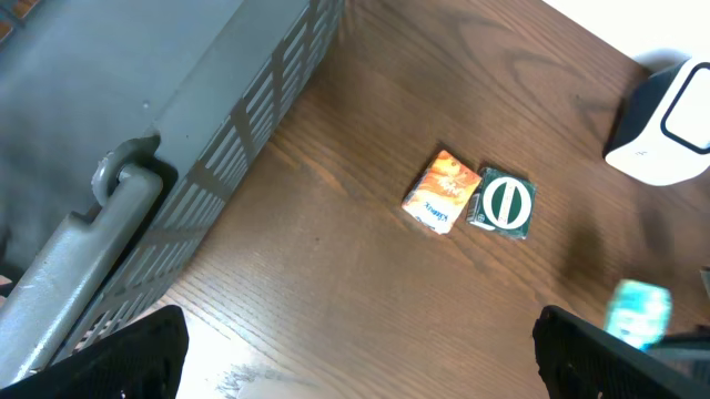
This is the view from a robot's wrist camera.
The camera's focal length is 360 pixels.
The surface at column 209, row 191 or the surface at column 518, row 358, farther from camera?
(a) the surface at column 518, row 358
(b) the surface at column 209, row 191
a
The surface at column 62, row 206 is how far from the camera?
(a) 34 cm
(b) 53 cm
a
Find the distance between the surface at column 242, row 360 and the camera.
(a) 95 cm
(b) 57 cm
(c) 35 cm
c
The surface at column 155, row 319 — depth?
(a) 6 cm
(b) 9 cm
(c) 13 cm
b
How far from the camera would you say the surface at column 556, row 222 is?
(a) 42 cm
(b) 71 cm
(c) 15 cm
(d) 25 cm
a
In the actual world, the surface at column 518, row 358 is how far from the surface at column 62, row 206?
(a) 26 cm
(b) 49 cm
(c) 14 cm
b
